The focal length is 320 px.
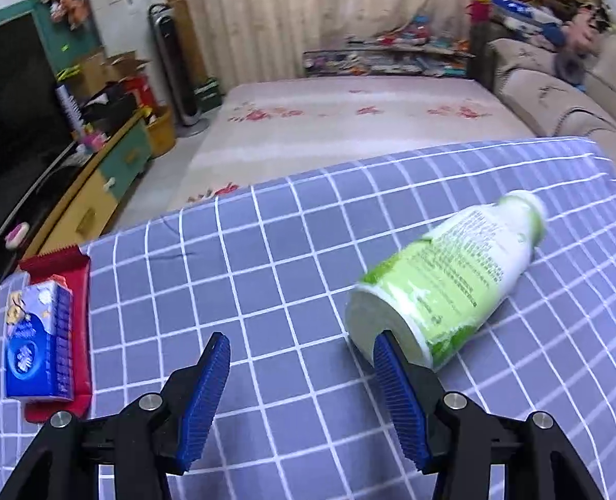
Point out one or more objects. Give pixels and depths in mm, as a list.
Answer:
- blue tissue pack (37, 341): 130 mm
- flat red packet (76, 294): 169 mm
- green label (447, 283): 108 mm
- white grid (301, 258): 193 mm

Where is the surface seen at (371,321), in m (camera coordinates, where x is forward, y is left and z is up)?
(0.122, -0.025, -0.028)

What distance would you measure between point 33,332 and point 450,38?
2.83 m

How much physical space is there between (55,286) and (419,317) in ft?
0.66

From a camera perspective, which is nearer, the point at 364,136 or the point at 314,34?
the point at 364,136

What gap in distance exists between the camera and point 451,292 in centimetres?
10.5

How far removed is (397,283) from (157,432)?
3.62 inches

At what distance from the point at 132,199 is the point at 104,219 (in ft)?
0.89

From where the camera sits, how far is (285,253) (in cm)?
19.5

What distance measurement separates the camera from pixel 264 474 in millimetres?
117

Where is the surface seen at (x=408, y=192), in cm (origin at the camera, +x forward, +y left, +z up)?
(20.5, -6.8, 3.9)

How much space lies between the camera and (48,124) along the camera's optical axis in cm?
107.5

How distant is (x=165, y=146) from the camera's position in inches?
69.75

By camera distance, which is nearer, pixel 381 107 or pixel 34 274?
pixel 34 274

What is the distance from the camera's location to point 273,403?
14.0 centimetres

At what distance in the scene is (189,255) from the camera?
19.9 cm

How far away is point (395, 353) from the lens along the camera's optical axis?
0.09 metres

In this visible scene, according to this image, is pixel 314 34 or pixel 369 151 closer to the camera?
pixel 369 151
